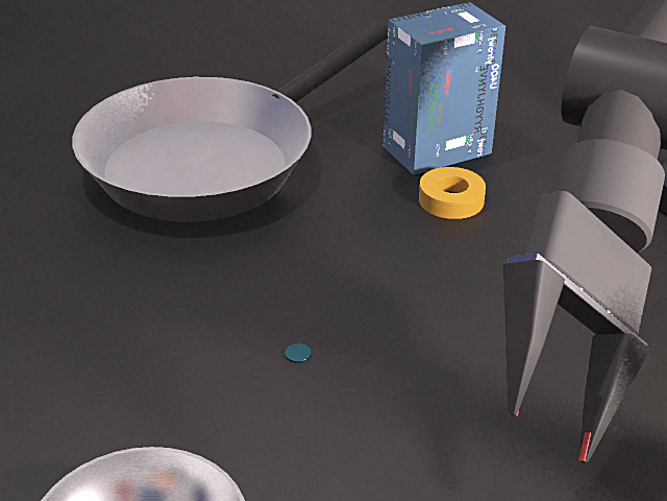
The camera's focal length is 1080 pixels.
Q: How far off is the box at (442, 86) from whoever took this picture in centimetres? Format: JSON
A: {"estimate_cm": 107.3}
Q: I want to know how far the coin at (297, 353) is from the camera. In centimetres, please. Format: JSON
A: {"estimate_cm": 89.5}
Q: I'm trying to tell which is farther from the camera, the spot at (510, 388) or the pan at (204, 140). Format: JSON
A: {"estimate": "pan at (204, 140)"}
Q: Depth of the spot at (134, 162) from the viewer in centimetres? Format: JSON
A: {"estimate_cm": 112.9}
Q: In terms of distance from the camera, does the spot at (168, 478) exceed the spot at (479, 60)? Format: JSON
A: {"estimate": false}
Q: What's the depth to the spot at (261, 221) in centimetres? Format: JSON
A: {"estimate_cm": 105.1}
Q: Where along the depth axis is the spot at (264, 95), counting from the camera in centimetres? Format: JSON
A: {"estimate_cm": 117.7}
